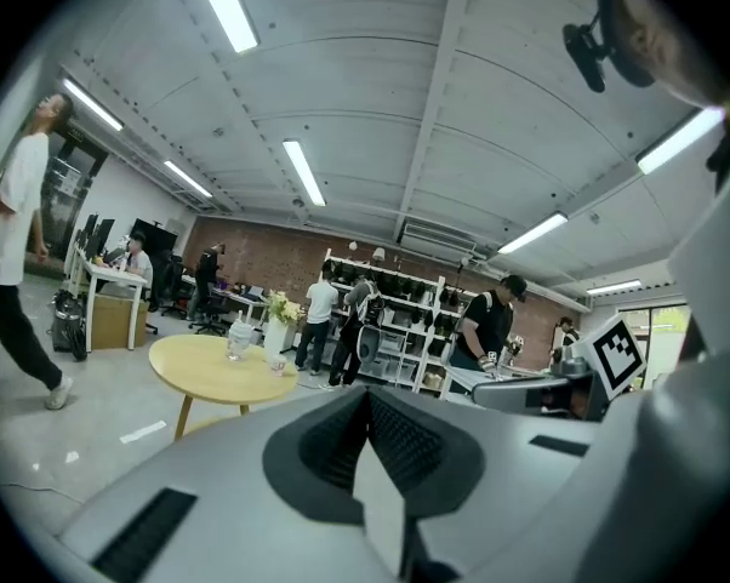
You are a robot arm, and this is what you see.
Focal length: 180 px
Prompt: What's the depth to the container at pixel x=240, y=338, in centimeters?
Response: 63.9 centimeters

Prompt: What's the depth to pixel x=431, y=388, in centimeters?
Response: 268.9 centimeters

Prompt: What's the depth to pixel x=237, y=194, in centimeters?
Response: 342.1 centimeters

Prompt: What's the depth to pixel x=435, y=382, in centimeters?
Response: 270.3 centimeters

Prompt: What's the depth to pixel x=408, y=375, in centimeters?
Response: 278.6 centimeters

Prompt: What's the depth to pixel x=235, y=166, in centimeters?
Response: 246.1 centimeters

